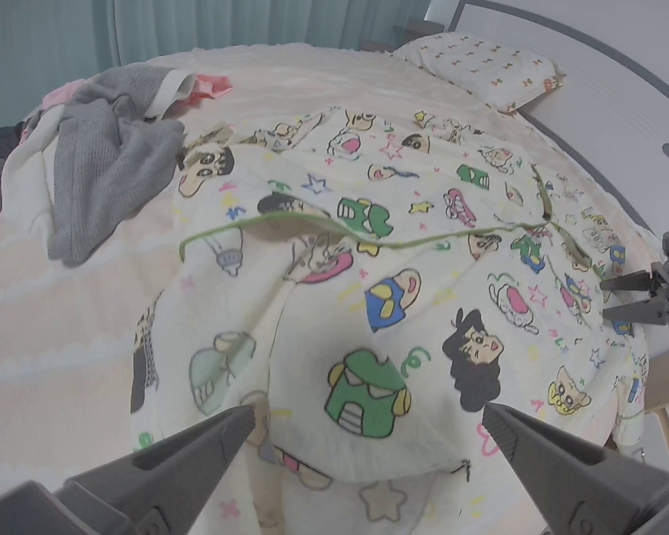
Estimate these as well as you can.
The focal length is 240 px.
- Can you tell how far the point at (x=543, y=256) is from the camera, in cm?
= 20.3
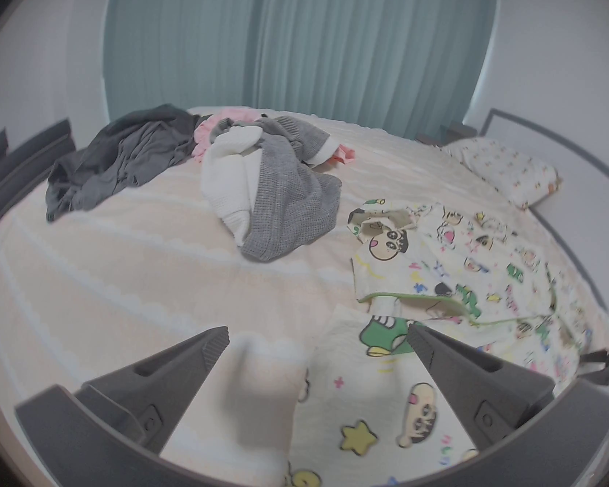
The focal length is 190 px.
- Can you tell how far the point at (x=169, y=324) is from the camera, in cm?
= 12.7
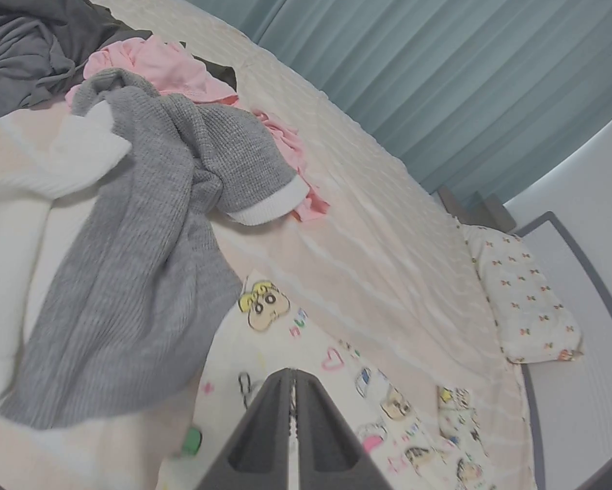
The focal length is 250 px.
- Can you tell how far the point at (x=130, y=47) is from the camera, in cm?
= 21.3
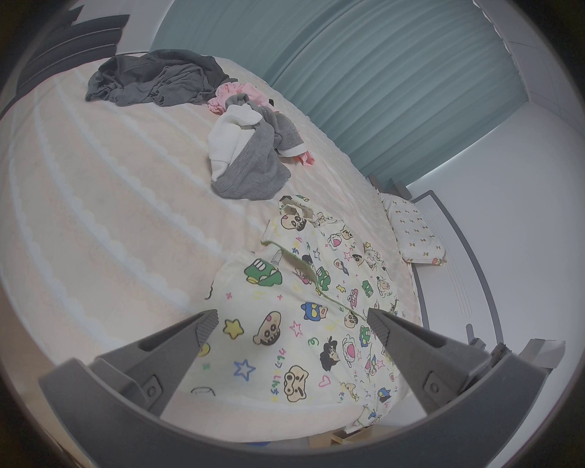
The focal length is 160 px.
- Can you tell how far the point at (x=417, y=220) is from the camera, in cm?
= 101.3
